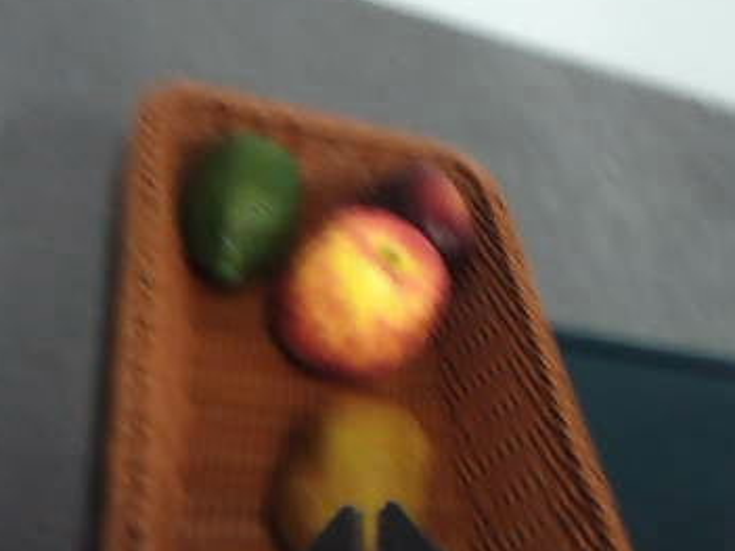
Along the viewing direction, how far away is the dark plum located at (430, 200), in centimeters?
Around 46 cm.

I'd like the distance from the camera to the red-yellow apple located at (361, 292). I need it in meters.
I'd estimate 0.39 m.

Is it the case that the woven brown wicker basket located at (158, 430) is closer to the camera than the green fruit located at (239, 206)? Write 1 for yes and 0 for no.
1

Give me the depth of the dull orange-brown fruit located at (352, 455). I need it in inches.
About 14 in.

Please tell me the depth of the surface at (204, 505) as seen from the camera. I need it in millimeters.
Roughly 366 mm from the viewpoint.

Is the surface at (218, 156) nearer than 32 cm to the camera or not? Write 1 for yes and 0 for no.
0

